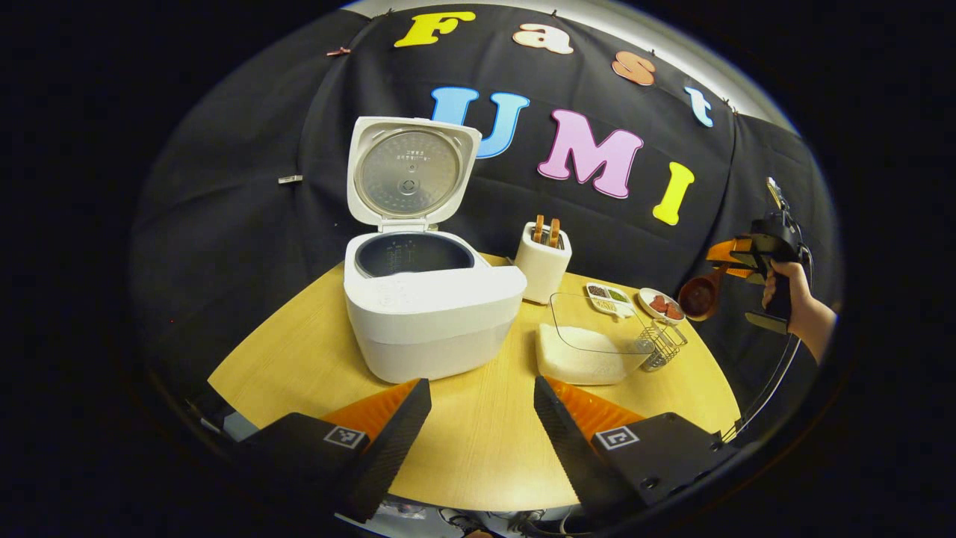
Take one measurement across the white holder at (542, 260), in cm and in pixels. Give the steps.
Real size: about 12.1 cm
Edge pixels: (515, 257), (565, 271)
Size in the image = sqrt((565 - 515)^2 + (271 - 257)^2) = 52 px
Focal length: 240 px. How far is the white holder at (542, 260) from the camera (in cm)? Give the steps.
Depth = focal length * real size / size in the image = 240 * 12.1 / 52 = 55.8 cm
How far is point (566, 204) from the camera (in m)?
0.69
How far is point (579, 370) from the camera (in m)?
0.34
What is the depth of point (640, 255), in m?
0.72
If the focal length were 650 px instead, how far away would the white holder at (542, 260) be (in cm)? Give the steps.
Depth = focal length * real size / size in the image = 650 * 12.1 / 52 = 151.2 cm
